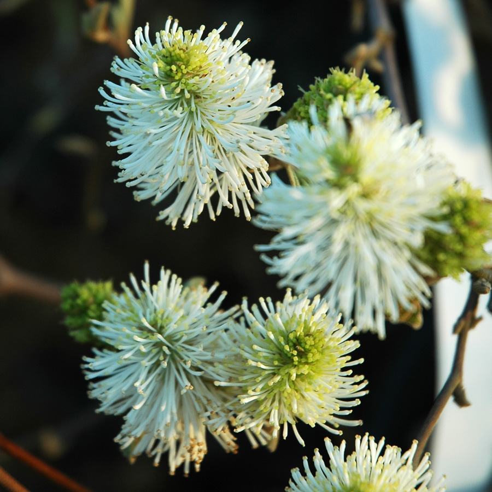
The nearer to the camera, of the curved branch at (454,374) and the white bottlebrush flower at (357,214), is the white bottlebrush flower.
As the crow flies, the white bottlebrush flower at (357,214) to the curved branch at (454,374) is 5 centimeters.
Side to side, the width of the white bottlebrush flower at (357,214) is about 3 centimeters.
